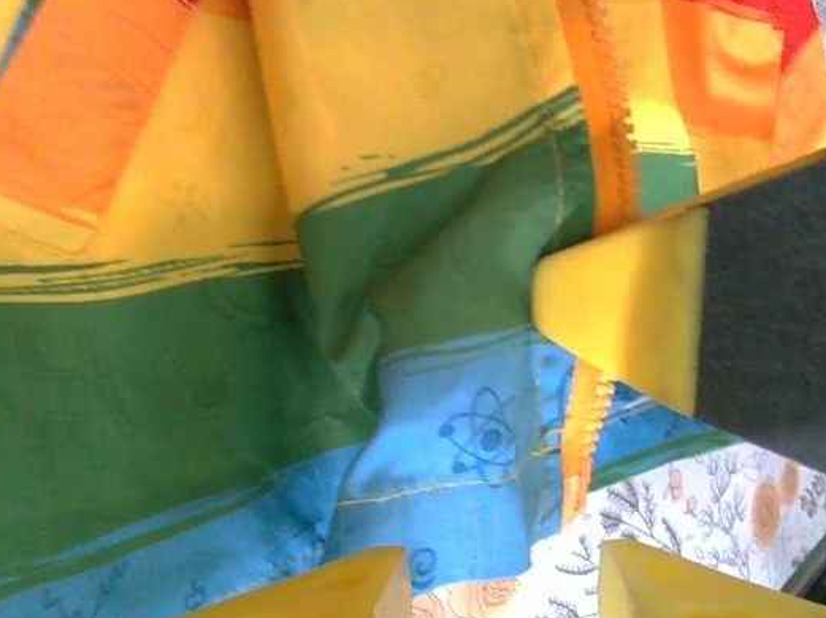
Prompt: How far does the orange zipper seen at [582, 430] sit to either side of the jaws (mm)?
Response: 17 mm to the right

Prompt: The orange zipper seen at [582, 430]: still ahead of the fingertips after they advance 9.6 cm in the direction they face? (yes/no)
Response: No

